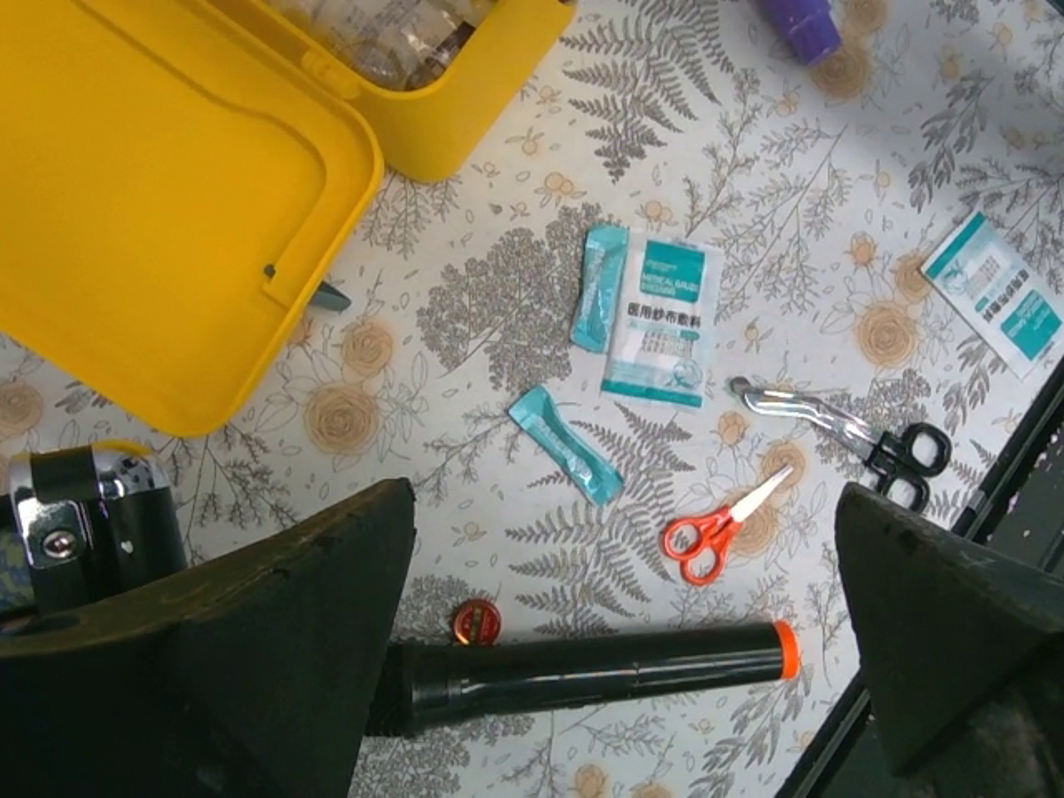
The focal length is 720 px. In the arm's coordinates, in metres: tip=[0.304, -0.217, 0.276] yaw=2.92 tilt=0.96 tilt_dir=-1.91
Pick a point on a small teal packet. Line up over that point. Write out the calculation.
Small teal packet: pixel (534, 414)
Where the gripper would land: (544, 472)
Offset right in the image ≈ -0.006 m
Offset up in the image ≈ 0.032 m
Image right, in the arm's axes = (cos(yaw), sin(yaw)) = (cos(2.92), sin(2.92)) = (-0.976, 0.220)
Image up, in the arm's axes = (-sin(yaw), cos(yaw)) = (-0.220, -0.976)
Move = offset right × image right + offset up × image up = -0.006 × (-0.976, 0.220) + 0.032 × (-0.220, -0.976) = (-0.001, -0.033) m
New position = tip + move = (0.304, -0.217) + (-0.001, -0.033) = (0.303, -0.250) m
Length of the move = √((-0.001)² + (-0.033)²) = 0.033 m
Lined up to begin with (within 0.02 m)? 0.033 ≥ 0.02, so no
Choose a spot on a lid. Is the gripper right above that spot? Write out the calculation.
Lid: pixel (152, 173)
Where the gripper would land: (544, 472)
Offset right in the image ≈ -0.177 m
Offset up in the image ≈ 0.130 m
Image right, in the arm's axes = (cos(yaw), sin(yaw)) = (cos(2.92), sin(2.92)) = (-0.976, 0.220)
Image up, in the arm's axes = (-sin(yaw), cos(yaw)) = (-0.220, -0.976)
Move = offset right × image right + offset up × image up = -0.177 × (-0.976, 0.220) + 0.130 × (-0.220, -0.976) = (0.144, -0.166) m
New position = tip + move = (0.304, -0.217) + (0.144, -0.166) = (0.448, -0.383) m
Length of the move = √(0.144² + (-0.166)²) = 0.220 m
Lined up (within 0.02 m)? 0.220 ≥ 0.02, so no
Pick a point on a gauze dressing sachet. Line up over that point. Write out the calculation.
Gauze dressing sachet: pixel (667, 306)
Where the gripper would land: (544, 472)
Offset right in the image ≈ 0.069 m
Offset up in the image ≈ 0.097 m
Image right, in the arm's axes = (cos(yaw), sin(yaw)) = (cos(2.92), sin(2.92)) = (-0.976, 0.220)
Image up, in the arm's axes = (-sin(yaw), cos(yaw)) = (-0.220, -0.976)
Move = offset right × image right + offset up × image up = 0.069 × (-0.976, 0.220) + 0.097 × (-0.220, -0.976) = (-0.089, -0.079) m
New position = tip + move = (0.304, -0.217) + (-0.089, -0.079) = (0.215, -0.296) m
Length of the move = √((-0.089)² + (-0.079)²) = 0.119 m
Lined up to begin with (within 0.02 m)? 0.119 ≥ 0.02, so no
